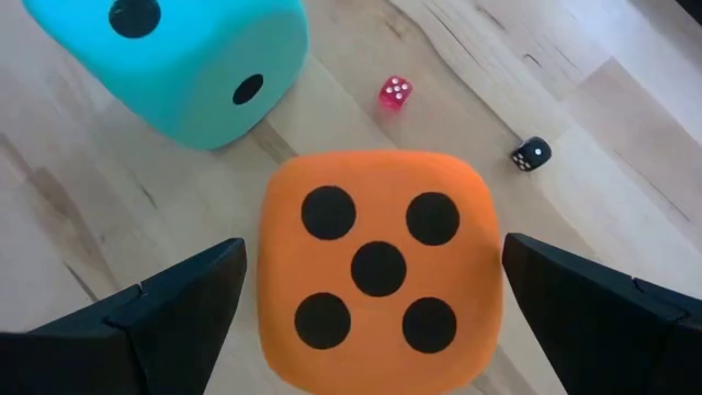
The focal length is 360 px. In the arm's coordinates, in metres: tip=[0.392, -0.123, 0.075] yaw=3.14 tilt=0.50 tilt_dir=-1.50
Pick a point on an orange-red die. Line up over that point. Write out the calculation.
Orange-red die: at (377, 269)
Spot straight below the gripper: (383, 256)
Offset right in the image: about -0.002 m
Offset up in the image: about -0.004 m
Image right, in the arm's axes = (cos(yaw), sin(yaw)) = (cos(3.14), sin(3.14)) = (-1.000, 0.002)
Image up, in the arm's axes = (-sin(yaw), cos(yaw)) = (-0.002, -1.000)
Move = offset right * image right + offset up * image up = -0.002 * (-1.000, 0.002) + (-0.004) * (-0.002, -1.000) = (0.002, 0.004) m
New position = tip + move = (0.392, -0.123) + (0.002, 0.004) = (0.394, -0.119) m
Length of the move = sqrt(0.002^2 + 0.004^2) = 0.004 m
Lined up to begin with (within 0.02 m)? 0.004 < 0.02, so yes
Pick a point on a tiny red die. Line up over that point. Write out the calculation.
Tiny red die: at (395, 92)
Spot straight below the gripper: (383, 256)
Offset right in the image: about 0.010 m
Offset up in the image: about 0.082 m
Image right, in the arm's axes = (cos(yaw), sin(yaw)) = (cos(3.14), sin(3.14)) = (-1.000, 0.002)
Image up, in the arm's axes = (-sin(yaw), cos(yaw)) = (-0.002, -1.000)
Move = offset right * image right + offset up * image up = 0.010 * (-1.000, 0.002) + 0.082 * (-0.002, -1.000) = (-0.010, -0.082) m
New position = tip + move = (0.392, -0.123) + (-0.010, -0.082) = (0.382, -0.205) m
Length of the move = sqrt((-0.010)^2 + (-0.082)^2) = 0.083 m
Lined up to begin with (within 0.02 m)? 0.083 >= 0.02, so no
